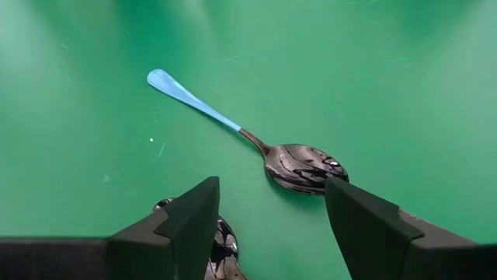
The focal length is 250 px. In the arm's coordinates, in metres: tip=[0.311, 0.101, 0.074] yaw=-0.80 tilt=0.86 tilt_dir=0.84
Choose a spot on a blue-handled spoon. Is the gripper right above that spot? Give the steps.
Blue-handled spoon: pixel (303, 166)
Going straight down, the gripper lands at: (273, 221)
Gap right in the image ~ 0.022 m
Gap up in the image ~ 0.034 m
Image right, in the arm's axes = (cos(yaw), sin(yaw)) = (cos(-0.80), sin(-0.80)) = (0.697, -0.717)
Image up, in the arm's axes = (-sin(yaw), cos(yaw)) = (0.717, 0.697)
Move = gap right * image right + gap up * image up = 0.022 * (0.697, -0.717) + 0.034 * (0.717, 0.697) = (0.040, 0.008) m
New position = tip + move = (0.311, 0.101) + (0.040, 0.008) = (0.351, 0.109) m
Distance to move = sqrt(0.040**2 + 0.008**2) = 0.041 m
Lined up (within 0.02 m)? 0.041 >= 0.02, so no
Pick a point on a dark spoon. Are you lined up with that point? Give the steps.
Dark spoon: pixel (221, 241)
Going straight down, the gripper lands at: (273, 221)
Gap right in the image ~ -0.034 m
Gap up in the image ~ -0.016 m
Image right, in the arm's axes = (cos(yaw), sin(yaw)) = (cos(-0.80), sin(-0.80)) = (0.697, -0.717)
Image up, in the arm's axes = (-sin(yaw), cos(yaw)) = (0.717, 0.697)
Move = gap right * image right + gap up * image up = -0.034 * (0.697, -0.717) + (-0.016) * (0.717, 0.697) = (-0.035, 0.013) m
New position = tip + move = (0.311, 0.101) + (-0.035, 0.013) = (0.276, 0.114) m
Distance to move = sqrt((-0.035)**2 + 0.013**2) = 0.037 m
Lined up (within 0.02 m)? 0.037 >= 0.02, so no
